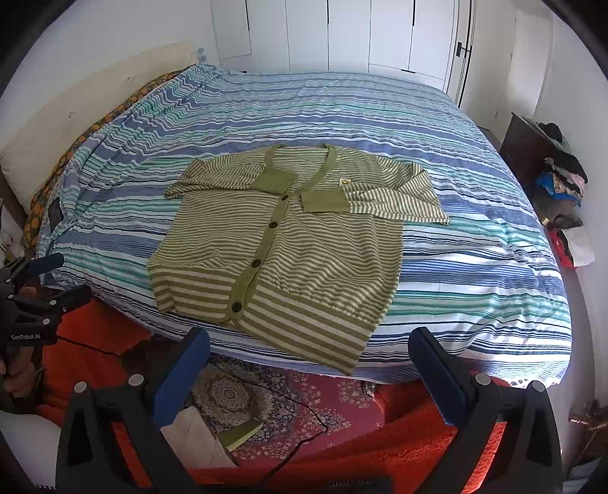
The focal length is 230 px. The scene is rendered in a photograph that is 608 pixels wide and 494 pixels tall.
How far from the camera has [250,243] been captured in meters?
0.39

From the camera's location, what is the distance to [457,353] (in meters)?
0.25

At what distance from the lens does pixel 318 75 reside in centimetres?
116.8

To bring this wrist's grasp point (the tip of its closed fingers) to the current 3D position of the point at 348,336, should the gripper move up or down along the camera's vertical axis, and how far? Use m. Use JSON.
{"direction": "down", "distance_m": 0.060}

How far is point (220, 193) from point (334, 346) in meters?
0.41

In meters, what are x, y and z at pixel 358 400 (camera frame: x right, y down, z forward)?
(0.162, 0.446, 0.636)

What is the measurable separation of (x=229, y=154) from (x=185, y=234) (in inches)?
12.31

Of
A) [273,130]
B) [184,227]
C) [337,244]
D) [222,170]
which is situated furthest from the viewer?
[273,130]

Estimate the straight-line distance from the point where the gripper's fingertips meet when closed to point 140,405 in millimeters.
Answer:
97

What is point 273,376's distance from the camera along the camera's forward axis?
696mm

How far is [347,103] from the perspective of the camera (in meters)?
0.81

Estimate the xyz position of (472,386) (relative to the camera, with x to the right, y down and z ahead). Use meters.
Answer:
(0.063, 0.048, 0.063)

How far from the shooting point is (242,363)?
0.72 m

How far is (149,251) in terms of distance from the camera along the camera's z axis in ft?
1.30

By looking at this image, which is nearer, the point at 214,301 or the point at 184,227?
the point at 214,301

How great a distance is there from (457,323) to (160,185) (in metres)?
0.76

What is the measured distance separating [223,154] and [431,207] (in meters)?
0.58

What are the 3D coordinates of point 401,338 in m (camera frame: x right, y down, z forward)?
(0.124, 0.102, 0.278)

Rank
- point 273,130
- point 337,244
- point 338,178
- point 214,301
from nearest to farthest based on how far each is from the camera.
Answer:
point 214,301, point 337,244, point 338,178, point 273,130

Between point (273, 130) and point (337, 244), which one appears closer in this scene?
point (337, 244)

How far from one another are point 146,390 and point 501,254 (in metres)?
0.54

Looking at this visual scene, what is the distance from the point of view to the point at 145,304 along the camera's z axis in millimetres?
347

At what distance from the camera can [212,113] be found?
84.2 centimetres

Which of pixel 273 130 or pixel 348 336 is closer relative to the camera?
pixel 348 336

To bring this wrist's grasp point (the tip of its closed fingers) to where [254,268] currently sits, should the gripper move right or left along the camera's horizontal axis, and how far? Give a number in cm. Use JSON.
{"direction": "left", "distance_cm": 8.3}

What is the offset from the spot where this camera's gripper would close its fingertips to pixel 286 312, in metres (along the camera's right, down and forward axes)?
(-0.030, 0.033, 0.178)

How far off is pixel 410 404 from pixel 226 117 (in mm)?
1074
